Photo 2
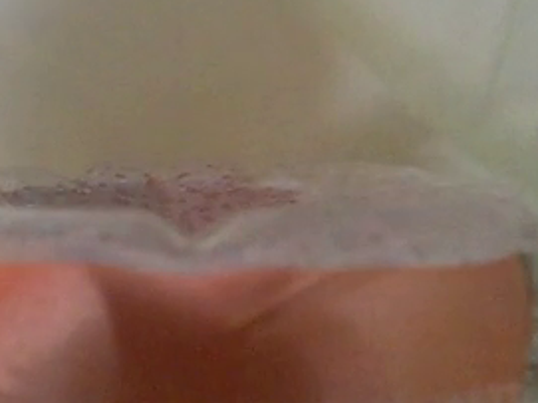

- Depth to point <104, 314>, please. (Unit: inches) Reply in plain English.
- I'd estimate 2.2 inches.
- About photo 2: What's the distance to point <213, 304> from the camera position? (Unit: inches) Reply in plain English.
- 2.2 inches, roughly.
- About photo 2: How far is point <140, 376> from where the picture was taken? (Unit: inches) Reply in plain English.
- About 2.1 inches.
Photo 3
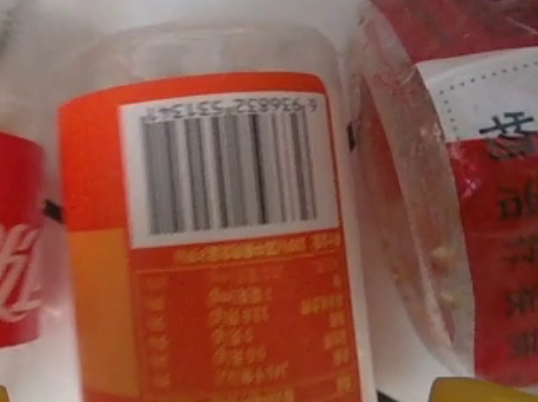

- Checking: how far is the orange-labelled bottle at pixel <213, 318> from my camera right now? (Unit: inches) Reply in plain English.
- Close to 4.2 inches.
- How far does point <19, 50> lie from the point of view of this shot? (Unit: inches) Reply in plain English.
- I'd estimate 7.1 inches.
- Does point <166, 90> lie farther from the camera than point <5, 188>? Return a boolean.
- False
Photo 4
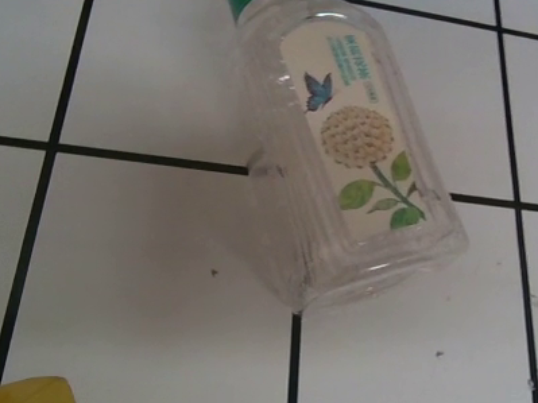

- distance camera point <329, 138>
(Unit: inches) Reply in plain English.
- I'd estimate 6.6 inches.
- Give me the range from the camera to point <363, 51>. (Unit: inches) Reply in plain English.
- It's roughly 7.1 inches from the lens.
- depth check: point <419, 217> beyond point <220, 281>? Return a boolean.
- False
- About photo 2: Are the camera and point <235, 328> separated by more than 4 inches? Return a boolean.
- False
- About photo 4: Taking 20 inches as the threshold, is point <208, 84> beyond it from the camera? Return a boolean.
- False
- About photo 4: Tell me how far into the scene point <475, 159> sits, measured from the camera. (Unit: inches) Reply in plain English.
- 9.4 inches.
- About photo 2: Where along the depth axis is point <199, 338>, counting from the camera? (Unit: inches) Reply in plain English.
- The depth is 2.2 inches.
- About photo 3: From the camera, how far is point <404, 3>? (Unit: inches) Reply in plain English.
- Looks like 4.4 inches.
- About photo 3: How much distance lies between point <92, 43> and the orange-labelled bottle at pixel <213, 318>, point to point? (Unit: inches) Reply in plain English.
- Estimated: 4.1 inches.
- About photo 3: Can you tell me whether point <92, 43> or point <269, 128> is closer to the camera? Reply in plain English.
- Looks like point <269, 128>.
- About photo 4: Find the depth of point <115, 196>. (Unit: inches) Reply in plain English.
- The depth is 8.4 inches.
